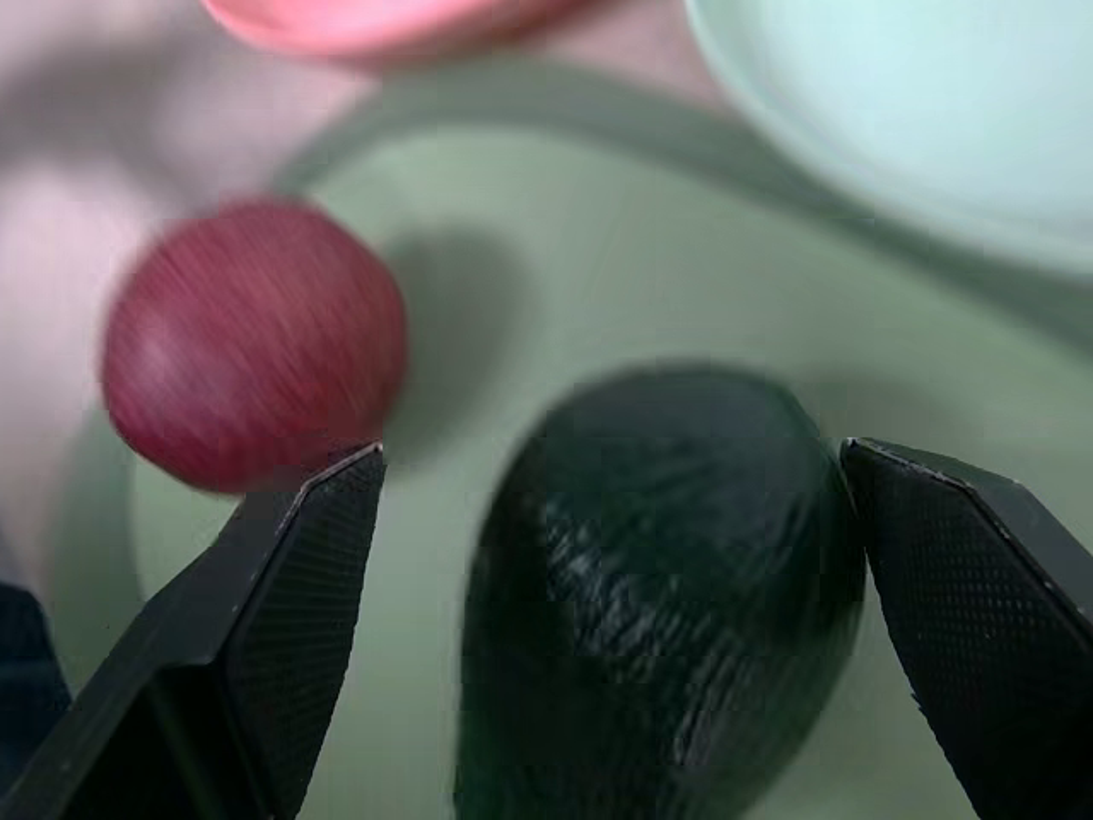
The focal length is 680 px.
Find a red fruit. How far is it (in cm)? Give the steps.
Location: (257, 354)
Edges: (106, 401), (399, 292)
Size in pixels = √((399 − 106)² + (401 − 292)²) = 313 px
Actual size ≈ 6.0 cm
Distance = focal length × actual size ÷ size in pixels = 680 × 6.0 ÷ 313 = 13.0 cm
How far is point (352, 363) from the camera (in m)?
0.134
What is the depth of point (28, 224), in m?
0.247
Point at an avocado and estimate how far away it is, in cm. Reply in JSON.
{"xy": [666, 585], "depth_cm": 7.5}
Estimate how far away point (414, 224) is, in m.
0.175
